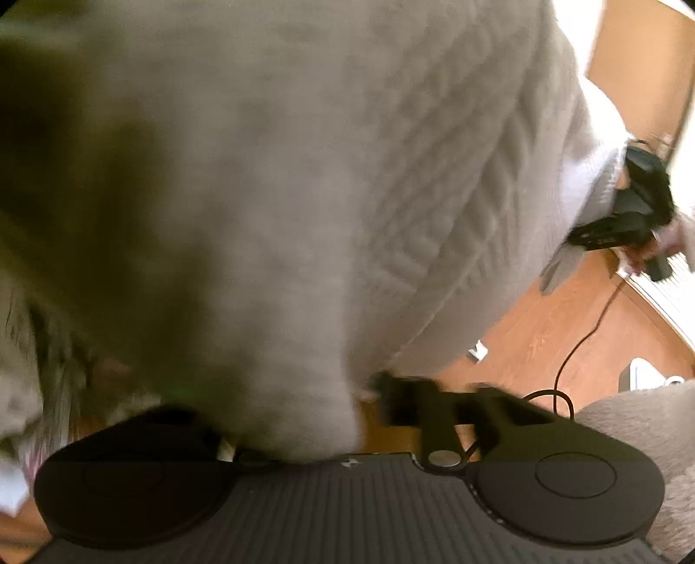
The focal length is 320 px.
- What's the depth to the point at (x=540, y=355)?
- ~1.209 metres
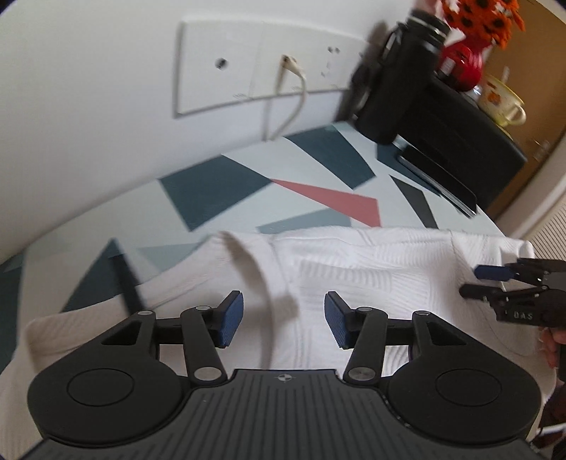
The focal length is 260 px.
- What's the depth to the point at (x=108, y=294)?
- ~0.160 metres
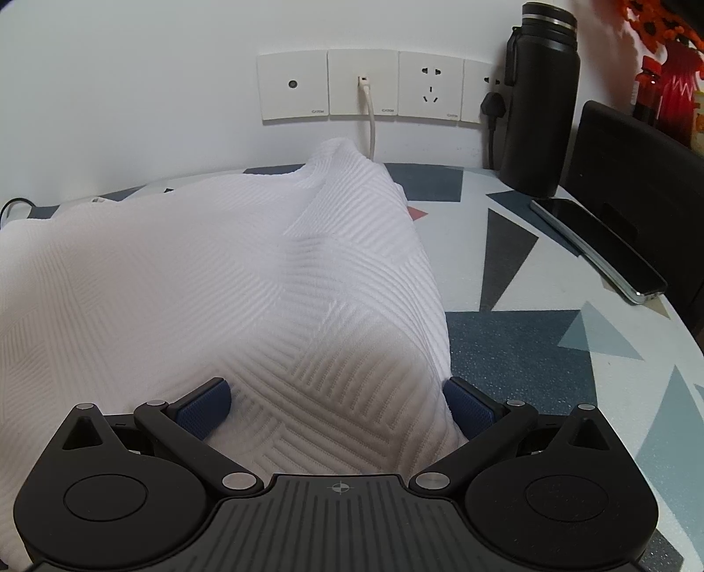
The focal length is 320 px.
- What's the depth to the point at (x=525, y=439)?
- ~0.076 metres
